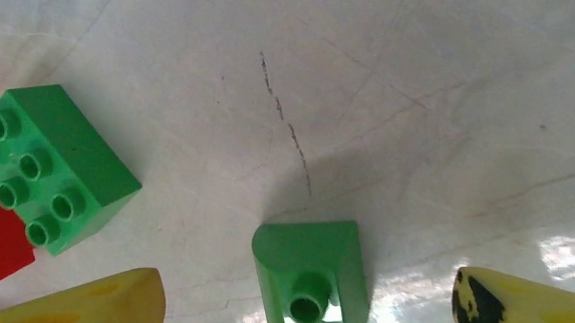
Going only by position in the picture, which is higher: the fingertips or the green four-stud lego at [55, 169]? the green four-stud lego at [55, 169]
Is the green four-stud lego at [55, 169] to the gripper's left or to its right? left
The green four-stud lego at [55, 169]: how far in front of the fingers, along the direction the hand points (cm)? roughly 3.7 centimetres
